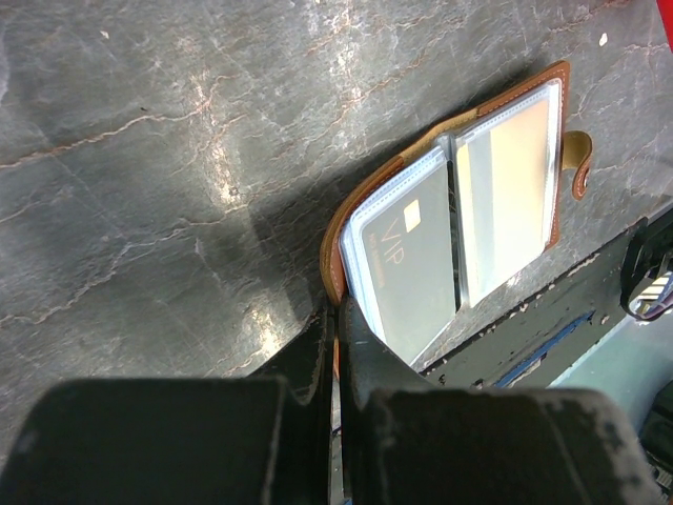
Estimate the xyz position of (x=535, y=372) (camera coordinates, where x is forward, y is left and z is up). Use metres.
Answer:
(0.321, -0.151, -0.094)

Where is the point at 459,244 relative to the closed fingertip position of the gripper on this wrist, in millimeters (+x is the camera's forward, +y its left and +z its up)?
(34, -54, 24)

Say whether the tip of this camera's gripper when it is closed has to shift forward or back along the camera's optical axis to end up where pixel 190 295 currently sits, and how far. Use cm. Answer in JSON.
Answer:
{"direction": "back", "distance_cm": 1.8}

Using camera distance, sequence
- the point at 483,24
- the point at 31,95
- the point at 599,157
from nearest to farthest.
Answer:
the point at 31,95
the point at 483,24
the point at 599,157

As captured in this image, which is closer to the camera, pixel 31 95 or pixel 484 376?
pixel 31 95

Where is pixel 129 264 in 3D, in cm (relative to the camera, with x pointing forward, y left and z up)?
(11.6, 6.1, -0.3)

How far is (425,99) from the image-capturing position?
0.156 meters

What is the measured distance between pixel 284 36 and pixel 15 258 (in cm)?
9.1

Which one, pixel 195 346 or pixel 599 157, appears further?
pixel 599 157

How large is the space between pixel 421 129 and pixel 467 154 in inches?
0.82

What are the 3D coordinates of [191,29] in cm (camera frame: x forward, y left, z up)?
(10.3, 3.8, 5.7)

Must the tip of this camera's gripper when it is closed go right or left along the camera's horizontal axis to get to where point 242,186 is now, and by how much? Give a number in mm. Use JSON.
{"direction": "left", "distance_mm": 29}

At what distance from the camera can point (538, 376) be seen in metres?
0.326

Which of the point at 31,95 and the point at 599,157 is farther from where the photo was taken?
the point at 599,157

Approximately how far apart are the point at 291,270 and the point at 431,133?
7.7 cm

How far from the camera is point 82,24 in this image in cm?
9.1

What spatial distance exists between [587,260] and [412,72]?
23.7 cm

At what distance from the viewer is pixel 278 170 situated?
0.132 m

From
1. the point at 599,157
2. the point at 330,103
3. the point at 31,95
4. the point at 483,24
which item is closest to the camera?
the point at 31,95

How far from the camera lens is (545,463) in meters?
0.030

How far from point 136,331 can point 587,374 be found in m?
0.434

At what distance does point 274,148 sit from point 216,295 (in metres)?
0.051

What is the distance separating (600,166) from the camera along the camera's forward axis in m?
0.263

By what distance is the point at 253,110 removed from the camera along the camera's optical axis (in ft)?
0.395

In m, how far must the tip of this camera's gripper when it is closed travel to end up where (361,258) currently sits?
0.022

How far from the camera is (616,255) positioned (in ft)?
1.112

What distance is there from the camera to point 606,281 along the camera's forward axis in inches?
13.64
